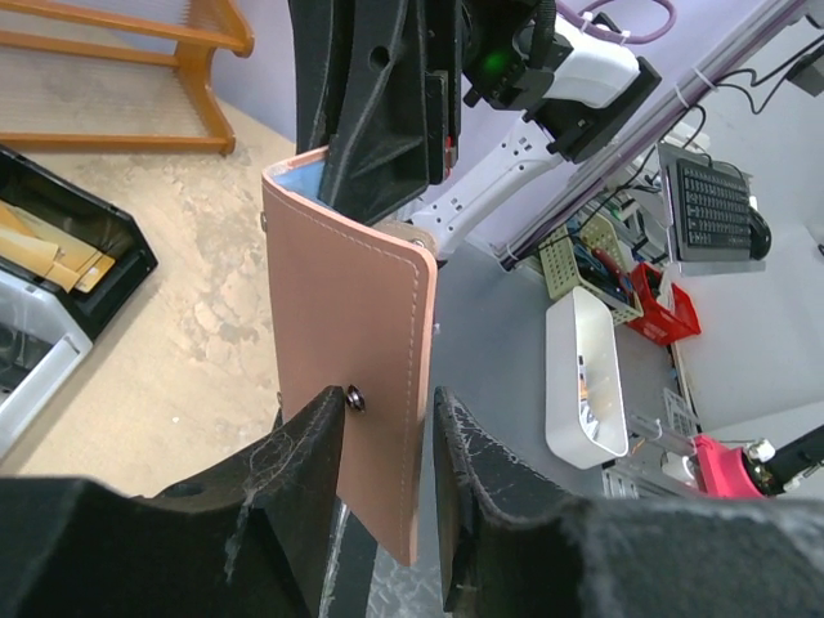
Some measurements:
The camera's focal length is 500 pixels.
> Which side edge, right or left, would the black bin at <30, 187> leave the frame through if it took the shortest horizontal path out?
left
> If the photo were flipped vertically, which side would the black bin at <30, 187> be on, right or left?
left
